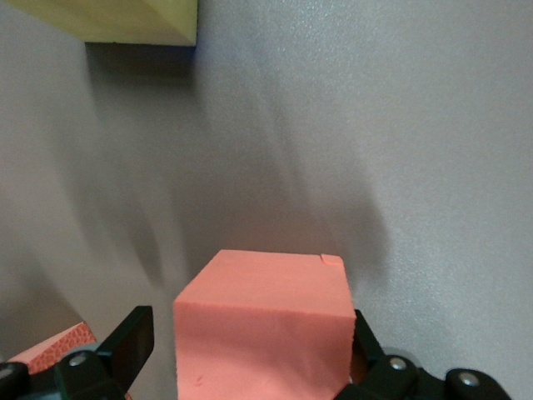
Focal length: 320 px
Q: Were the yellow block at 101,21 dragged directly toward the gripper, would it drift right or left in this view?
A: right
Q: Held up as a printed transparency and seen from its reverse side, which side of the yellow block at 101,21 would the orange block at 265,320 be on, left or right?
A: left
